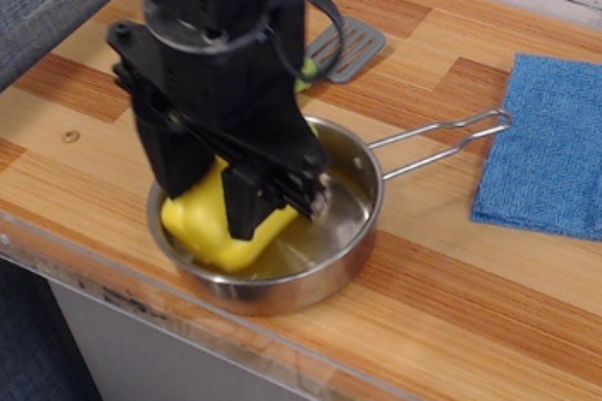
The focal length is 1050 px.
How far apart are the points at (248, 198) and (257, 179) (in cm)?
0.9
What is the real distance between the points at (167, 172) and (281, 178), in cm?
6.1
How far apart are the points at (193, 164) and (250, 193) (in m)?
0.062
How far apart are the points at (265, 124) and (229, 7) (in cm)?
5.6
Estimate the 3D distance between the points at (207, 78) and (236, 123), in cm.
2.7
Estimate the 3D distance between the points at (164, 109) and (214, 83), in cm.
5.4
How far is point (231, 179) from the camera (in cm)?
37.4
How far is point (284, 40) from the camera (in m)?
0.365
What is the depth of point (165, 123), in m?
0.391
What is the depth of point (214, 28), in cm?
32.7
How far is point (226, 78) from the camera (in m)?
0.347
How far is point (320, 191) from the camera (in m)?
0.375
